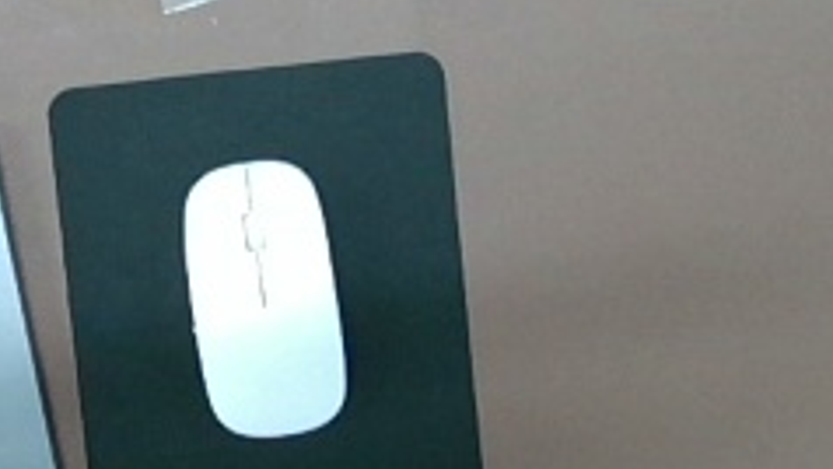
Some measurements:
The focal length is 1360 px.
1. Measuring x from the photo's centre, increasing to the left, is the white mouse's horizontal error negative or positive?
positive
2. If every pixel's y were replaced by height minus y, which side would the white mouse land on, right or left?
left
